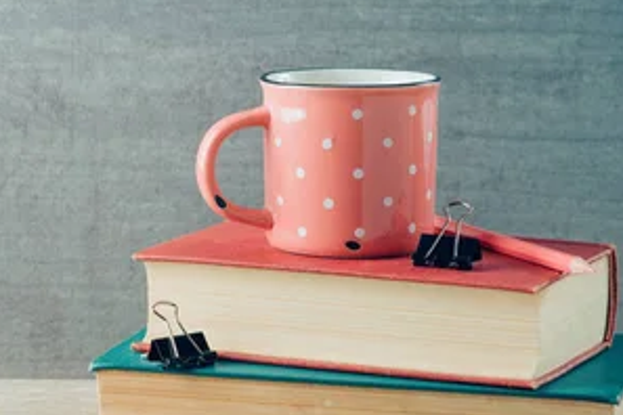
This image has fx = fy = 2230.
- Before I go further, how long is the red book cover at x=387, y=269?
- I'd put the red book cover at x=387, y=269 at 23.3 cm.
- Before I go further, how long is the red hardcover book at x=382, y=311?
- I'd put the red hardcover book at x=382, y=311 at 21.9 cm.
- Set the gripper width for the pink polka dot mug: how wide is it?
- That'd be about 9.1 cm.
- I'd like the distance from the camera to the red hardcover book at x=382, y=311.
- Somewhere near 103.7 cm.
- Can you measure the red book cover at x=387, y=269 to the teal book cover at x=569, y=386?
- That's roughly 9.9 cm.
